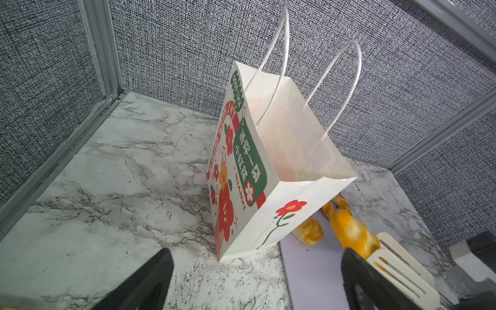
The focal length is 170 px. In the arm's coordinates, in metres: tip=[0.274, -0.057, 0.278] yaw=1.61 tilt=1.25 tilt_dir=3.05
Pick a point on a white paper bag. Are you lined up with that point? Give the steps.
White paper bag: at (260, 158)
Spot straight below the gripper: (192, 306)
Gap right in the image ≈ 0.018 m
Gap up in the image ≈ 0.095 m
Image right, in the arm's axes = (cos(yaw), sin(yaw)) = (cos(1.61), sin(1.61)) = (-0.039, 0.999)
Image up, in the arm's axes = (-sin(yaw), cos(yaw)) = (-0.999, -0.039)
Move = gap right × image right + gap up × image up = 0.018 × (-0.039, 0.999) + 0.095 × (-0.999, -0.039) = (-0.096, 0.014) m
New position = tip + move = (0.274, -0.057) + (-0.096, 0.014) = (0.178, -0.043) m
Distance to move = √((-0.096)² + 0.014²) = 0.097 m
Lined up (within 0.02 m)? 0.097 ≥ 0.02, so no
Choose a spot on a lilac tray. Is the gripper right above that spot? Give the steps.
Lilac tray: at (312, 264)
Spot straight below the gripper: (192, 306)
Gap right in the image ≈ 0.245 m
Gap up in the image ≈ 0.077 m
Image right, in the arm's axes = (cos(yaw), sin(yaw)) = (cos(1.61), sin(1.61)) = (-0.039, 0.999)
Image up, in the arm's axes = (-sin(yaw), cos(yaw)) = (-0.999, -0.039)
Move = gap right × image right + gap up × image up = 0.245 × (-0.039, 0.999) + 0.077 × (-0.999, -0.039) = (-0.086, 0.242) m
New position = tip + move = (0.274, -0.057) + (-0.086, 0.242) = (0.188, 0.185) m
Distance to move = √((-0.086)² + 0.242²) = 0.257 m
Lined up (within 0.02 m)? 0.257 ≥ 0.02, so no
